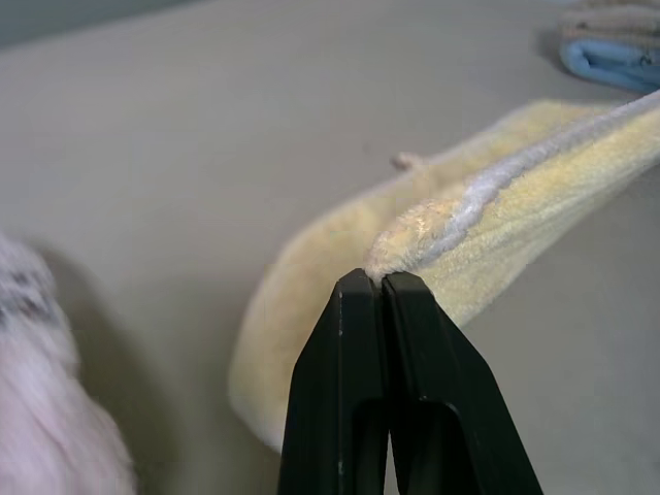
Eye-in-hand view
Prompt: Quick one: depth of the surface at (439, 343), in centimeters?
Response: The camera is 6.7cm from the surface at (439, 343).

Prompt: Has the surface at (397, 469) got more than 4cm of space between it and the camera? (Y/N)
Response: Y

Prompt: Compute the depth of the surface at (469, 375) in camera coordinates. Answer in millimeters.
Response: It's roughly 64mm from the lens.

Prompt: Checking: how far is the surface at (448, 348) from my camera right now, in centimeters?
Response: About 6.7cm.

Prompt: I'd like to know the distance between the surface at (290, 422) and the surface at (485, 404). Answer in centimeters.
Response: Somewhere around 2.9cm.

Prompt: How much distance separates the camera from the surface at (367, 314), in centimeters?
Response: Around 7.3cm.

